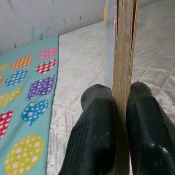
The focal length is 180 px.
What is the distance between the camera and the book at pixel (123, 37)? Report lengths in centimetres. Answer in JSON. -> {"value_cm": 7.5}
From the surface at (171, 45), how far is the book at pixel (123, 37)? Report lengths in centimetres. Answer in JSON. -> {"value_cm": 82.2}
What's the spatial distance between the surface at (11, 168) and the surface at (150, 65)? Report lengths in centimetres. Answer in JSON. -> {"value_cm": 63.6}
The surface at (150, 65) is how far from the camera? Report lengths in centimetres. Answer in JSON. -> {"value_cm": 73.0}
